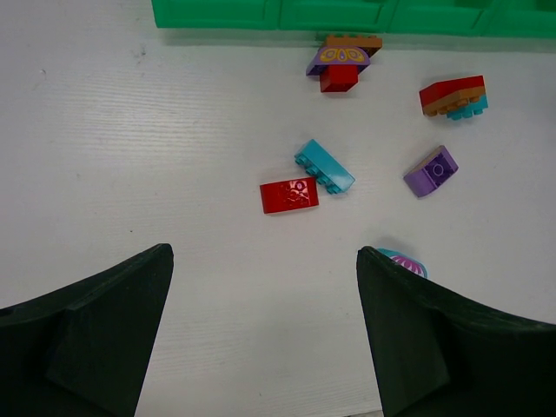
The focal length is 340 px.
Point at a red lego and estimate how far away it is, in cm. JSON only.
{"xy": [284, 195], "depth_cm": 35.6}
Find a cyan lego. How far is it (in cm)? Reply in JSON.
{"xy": [317, 162], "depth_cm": 34.9}
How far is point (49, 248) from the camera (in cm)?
32.9
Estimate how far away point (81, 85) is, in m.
0.33
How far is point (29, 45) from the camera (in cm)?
32.3
